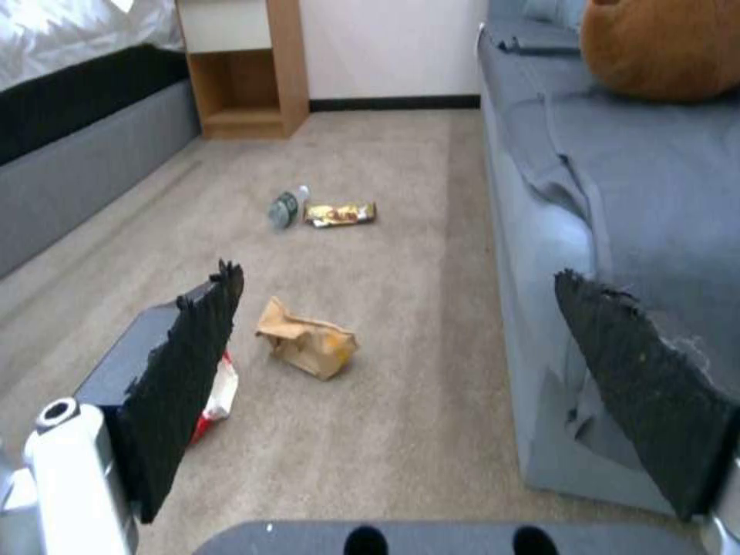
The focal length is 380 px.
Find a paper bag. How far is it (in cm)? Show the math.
Pixel: (306, 344)
Endpoints: (259, 321), (349, 361)
Apparent span = sqrt((349 - 259)^2 + (361 - 321)^2) = 98 px
Actual span ≈ 17.5 cm
Depth = focal length * actual span / apparent span = 380 * 17.5 / 98 = 67.9 cm
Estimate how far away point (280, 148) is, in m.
1.53
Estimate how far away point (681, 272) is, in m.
0.30
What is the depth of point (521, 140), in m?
0.51
